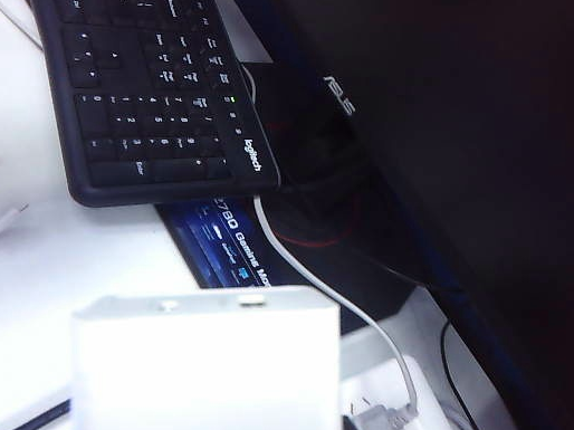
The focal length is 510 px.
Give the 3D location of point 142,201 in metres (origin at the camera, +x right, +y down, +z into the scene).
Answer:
(-0.098, -0.009, 0.341)

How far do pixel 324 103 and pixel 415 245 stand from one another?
0.564 ft

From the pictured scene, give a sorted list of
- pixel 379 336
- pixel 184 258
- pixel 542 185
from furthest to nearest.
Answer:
1. pixel 379 336
2. pixel 184 258
3. pixel 542 185

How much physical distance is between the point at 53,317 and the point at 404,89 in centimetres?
24.4

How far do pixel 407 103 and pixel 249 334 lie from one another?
0.724 ft

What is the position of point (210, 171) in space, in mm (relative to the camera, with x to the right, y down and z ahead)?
(-55, -31, 361)

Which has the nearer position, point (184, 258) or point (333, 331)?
point (333, 331)

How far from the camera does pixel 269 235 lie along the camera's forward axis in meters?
0.370

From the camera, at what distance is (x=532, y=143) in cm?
23.1

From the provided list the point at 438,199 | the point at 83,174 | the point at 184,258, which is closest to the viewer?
the point at 438,199

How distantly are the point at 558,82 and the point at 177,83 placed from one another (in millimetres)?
270

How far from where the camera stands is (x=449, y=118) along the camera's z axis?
259 mm

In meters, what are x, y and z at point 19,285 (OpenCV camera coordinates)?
(-0.163, 0.043, 0.305)

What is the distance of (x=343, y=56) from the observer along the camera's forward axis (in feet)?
0.984

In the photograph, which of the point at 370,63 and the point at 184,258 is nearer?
the point at 370,63

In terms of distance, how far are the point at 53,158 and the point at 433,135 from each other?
25.7 cm

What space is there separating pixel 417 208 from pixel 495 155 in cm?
5.8

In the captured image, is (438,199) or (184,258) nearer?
(438,199)

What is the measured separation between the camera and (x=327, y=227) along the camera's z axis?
43.7 centimetres

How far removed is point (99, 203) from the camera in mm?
327

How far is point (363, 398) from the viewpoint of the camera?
35.2 cm

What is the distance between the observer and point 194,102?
388 millimetres

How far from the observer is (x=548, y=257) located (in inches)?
9.50
